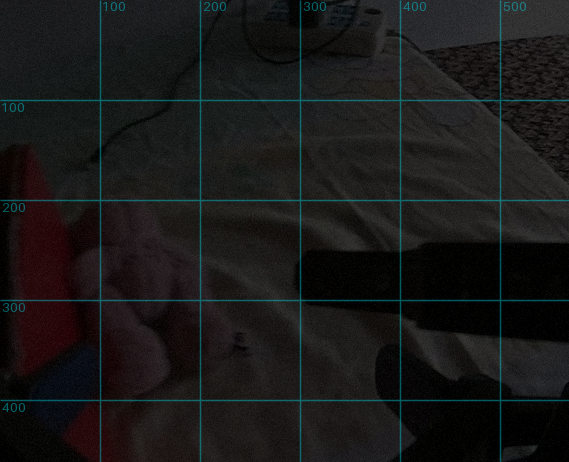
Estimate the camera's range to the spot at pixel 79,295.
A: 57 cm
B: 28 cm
B
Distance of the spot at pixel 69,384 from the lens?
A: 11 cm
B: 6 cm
A
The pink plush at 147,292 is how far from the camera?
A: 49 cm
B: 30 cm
B
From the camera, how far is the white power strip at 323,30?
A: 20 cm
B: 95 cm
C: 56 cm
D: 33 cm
C
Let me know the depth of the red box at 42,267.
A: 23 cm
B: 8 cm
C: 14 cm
A
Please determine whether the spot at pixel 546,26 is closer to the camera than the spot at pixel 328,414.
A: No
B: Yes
A
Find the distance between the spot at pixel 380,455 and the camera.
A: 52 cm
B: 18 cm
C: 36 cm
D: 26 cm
D
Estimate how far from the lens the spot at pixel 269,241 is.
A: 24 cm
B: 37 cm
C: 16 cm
B
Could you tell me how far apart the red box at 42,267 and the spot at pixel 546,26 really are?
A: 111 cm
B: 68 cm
A
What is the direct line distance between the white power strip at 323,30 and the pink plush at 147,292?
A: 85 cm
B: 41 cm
B
